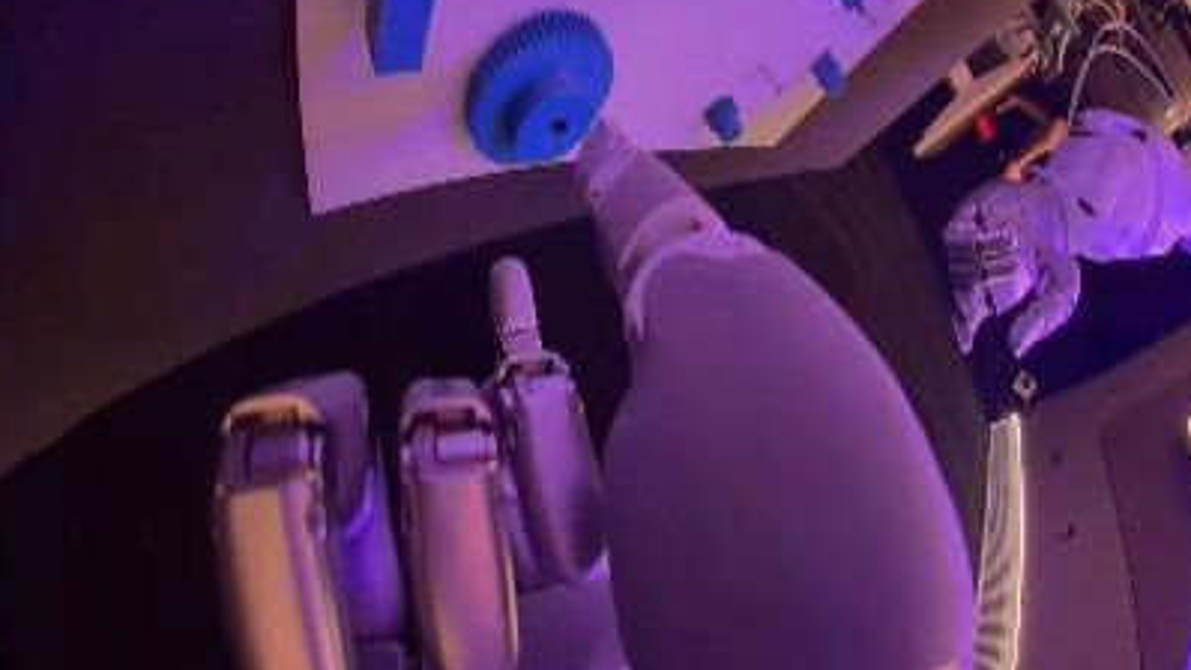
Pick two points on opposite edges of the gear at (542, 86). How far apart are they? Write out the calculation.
Actual size ≈ 5.7 cm
Edges: (479, 150), (598, 31)
Apparent size = √((598 − 479)² + (150 − 31)²) = 168 px
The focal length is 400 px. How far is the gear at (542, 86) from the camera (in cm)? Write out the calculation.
Distance from the camera = focal length × actual size ÷ apparent size = 400 × 5.7 ÷ 168 = 13.6 cm
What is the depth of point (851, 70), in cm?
31.2
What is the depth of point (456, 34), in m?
0.11
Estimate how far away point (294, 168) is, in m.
0.12
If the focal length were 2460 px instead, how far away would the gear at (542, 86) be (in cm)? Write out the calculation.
Distance from the camera = focal length × actual size ÷ apparent size = 2460 × 5.7 ÷ 168 = 83.5 cm
